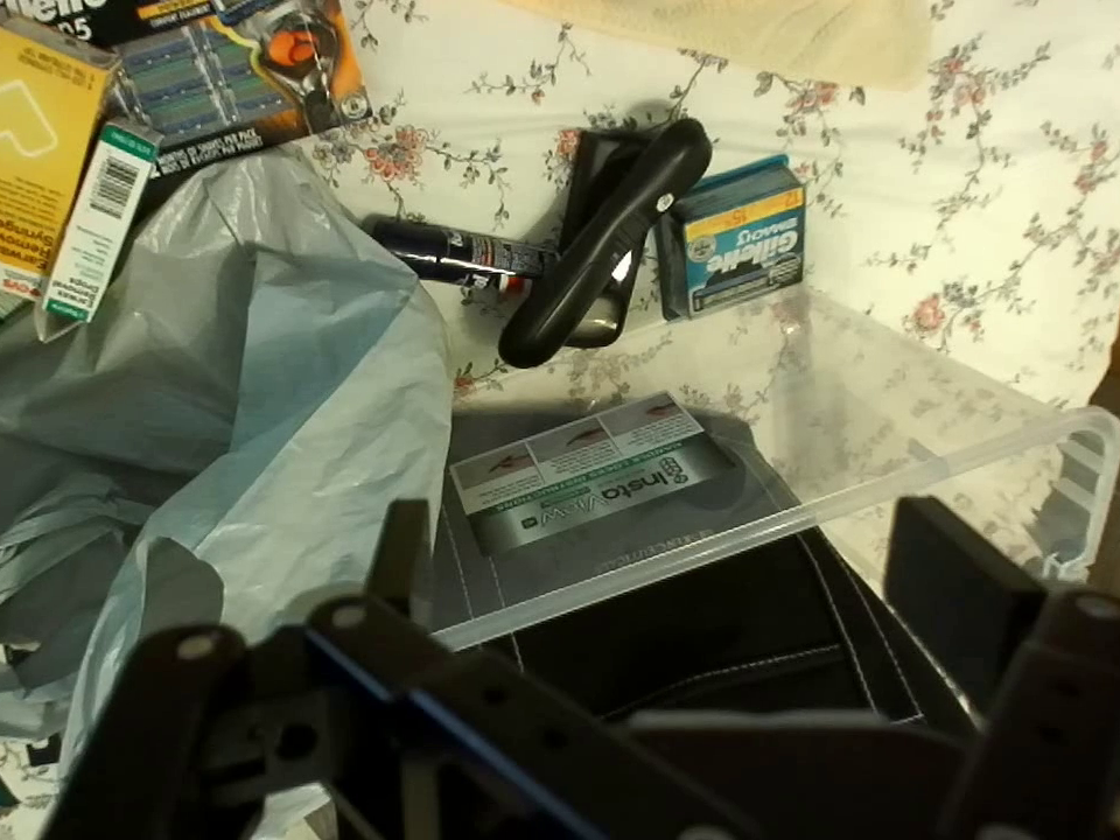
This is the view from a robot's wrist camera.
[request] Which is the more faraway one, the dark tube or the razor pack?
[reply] dark tube
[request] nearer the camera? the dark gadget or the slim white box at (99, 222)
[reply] slim white box
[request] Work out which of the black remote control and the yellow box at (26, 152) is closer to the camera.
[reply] yellow box
